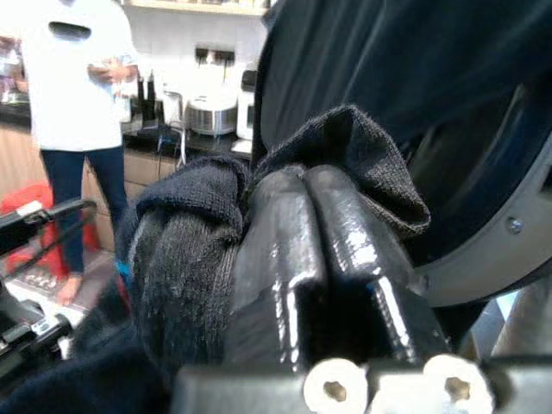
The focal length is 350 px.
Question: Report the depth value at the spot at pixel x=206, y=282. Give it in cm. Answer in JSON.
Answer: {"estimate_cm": 7.4}

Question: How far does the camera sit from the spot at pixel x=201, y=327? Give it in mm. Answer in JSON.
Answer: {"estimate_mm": 72}

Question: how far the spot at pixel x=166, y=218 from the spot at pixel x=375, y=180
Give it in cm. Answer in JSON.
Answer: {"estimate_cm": 5.5}

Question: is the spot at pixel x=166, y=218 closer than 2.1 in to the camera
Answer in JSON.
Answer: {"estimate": false}

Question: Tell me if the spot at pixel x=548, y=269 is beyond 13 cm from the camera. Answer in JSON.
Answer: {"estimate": true}

